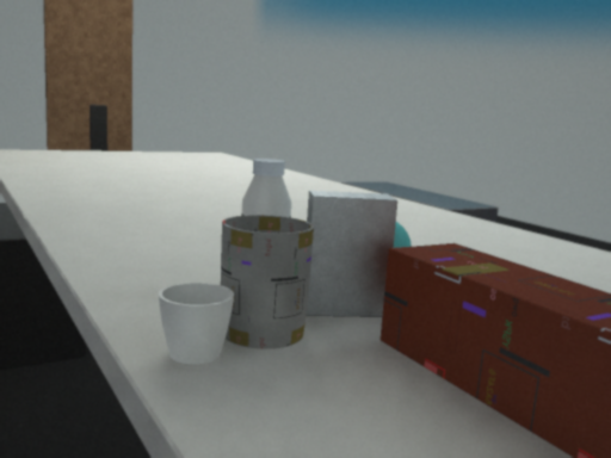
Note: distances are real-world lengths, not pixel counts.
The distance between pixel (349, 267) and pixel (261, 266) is 4.3 in.
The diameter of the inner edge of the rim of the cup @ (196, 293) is 1.9 in.
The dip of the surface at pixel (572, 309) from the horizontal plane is 0 deg.
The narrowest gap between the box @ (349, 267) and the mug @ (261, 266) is 0.8 in.
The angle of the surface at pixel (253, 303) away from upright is 2 deg.
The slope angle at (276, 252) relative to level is 90 deg.
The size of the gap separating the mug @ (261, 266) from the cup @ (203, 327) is 0.2 in.
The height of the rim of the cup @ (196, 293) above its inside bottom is 1.5 in.
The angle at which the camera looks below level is 12 deg.
